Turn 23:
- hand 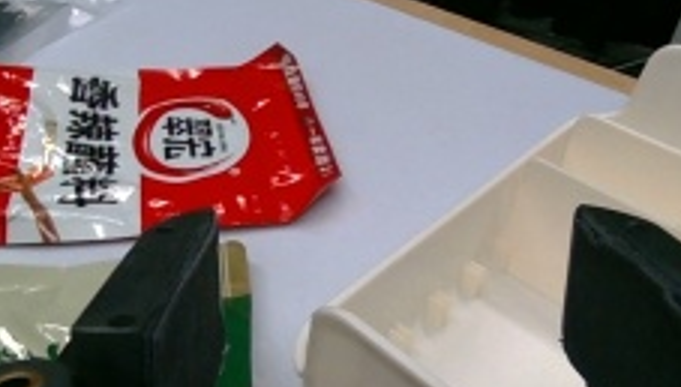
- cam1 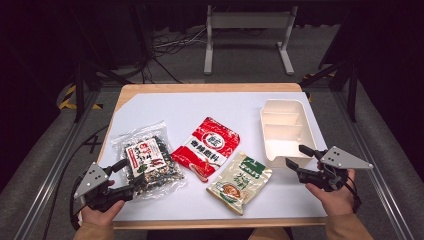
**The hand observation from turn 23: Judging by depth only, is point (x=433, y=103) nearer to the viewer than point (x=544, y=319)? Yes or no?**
No.

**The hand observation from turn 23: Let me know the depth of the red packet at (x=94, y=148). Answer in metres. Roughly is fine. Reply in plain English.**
Approximately 0.35 meters.

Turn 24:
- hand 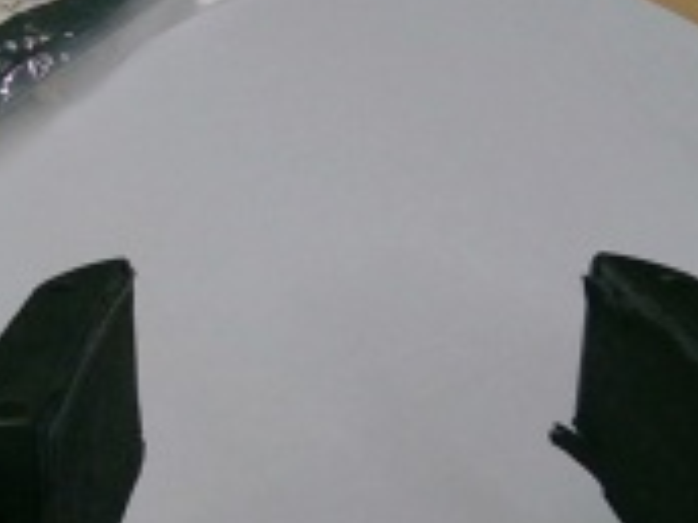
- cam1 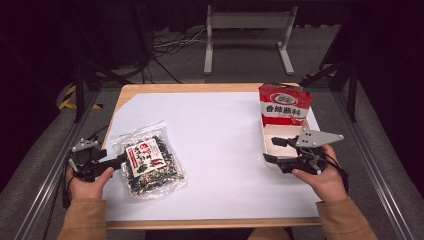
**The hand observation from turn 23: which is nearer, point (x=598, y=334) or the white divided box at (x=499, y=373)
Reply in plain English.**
Point (x=598, y=334) is nearer the lens.

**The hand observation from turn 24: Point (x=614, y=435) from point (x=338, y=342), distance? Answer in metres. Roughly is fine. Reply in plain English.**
0.20 meters or so.

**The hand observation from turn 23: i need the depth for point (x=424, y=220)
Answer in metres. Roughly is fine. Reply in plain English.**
It's 0.33 meters away.

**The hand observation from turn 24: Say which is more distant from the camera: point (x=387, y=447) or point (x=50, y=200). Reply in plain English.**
Point (x=50, y=200) is further.

